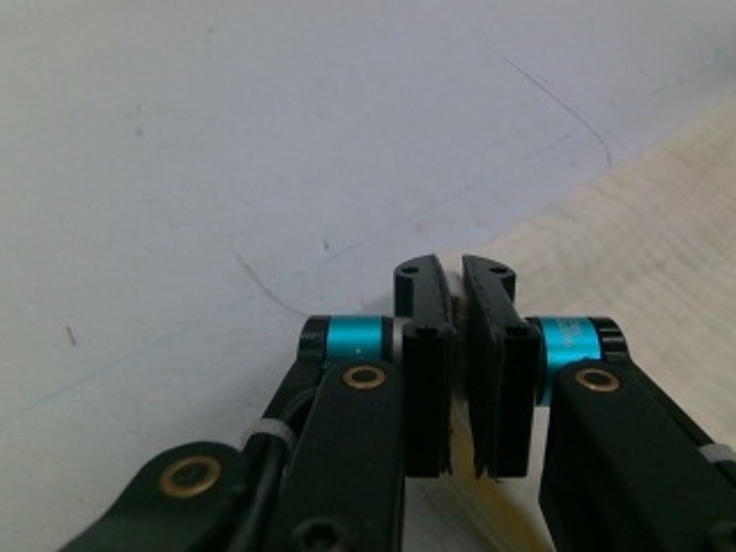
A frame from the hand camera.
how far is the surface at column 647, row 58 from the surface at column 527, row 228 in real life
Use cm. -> 14.7 cm
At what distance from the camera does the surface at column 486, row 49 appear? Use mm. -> 219 mm
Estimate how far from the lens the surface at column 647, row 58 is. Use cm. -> 23.6 cm
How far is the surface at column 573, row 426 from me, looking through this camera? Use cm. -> 6.3 cm
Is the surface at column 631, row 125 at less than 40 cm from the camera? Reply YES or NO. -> YES
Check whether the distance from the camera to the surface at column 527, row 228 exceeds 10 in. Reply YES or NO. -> NO
